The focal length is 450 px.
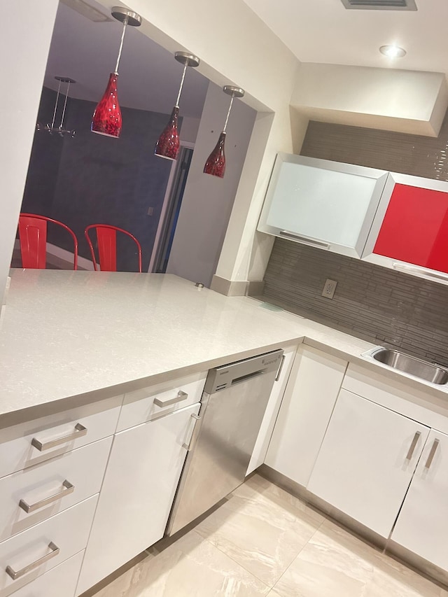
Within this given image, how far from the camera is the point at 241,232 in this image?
2.74 metres

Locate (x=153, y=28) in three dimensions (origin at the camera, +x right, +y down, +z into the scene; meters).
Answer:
(-0.26, -1.01, 1.68)

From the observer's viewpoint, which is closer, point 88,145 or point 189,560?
point 189,560

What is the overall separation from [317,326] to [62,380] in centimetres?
174

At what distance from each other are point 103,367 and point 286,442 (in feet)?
4.71

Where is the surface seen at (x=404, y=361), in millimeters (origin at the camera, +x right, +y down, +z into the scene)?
(1012, 354, 2533)

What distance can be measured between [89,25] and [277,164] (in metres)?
1.70

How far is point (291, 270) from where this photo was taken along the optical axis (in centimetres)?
303

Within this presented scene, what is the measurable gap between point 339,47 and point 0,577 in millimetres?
2483

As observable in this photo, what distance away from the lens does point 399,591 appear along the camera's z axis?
2006 millimetres

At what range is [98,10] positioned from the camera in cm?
276

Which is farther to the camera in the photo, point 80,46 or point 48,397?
point 80,46

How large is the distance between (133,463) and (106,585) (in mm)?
570

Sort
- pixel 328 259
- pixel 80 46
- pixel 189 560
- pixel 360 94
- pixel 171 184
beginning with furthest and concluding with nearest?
pixel 171 184, pixel 80 46, pixel 328 259, pixel 360 94, pixel 189 560

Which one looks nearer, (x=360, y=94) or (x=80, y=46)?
(x=360, y=94)

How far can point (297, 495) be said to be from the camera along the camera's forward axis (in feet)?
8.05

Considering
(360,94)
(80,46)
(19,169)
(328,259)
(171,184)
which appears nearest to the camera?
(19,169)

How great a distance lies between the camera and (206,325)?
6.65 ft

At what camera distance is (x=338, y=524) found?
233 cm

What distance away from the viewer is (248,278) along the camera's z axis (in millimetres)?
2951

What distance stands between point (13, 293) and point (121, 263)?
4579 millimetres

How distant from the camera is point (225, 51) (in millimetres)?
2010

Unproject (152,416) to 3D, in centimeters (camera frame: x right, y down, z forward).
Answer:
(-23, 38, 145)
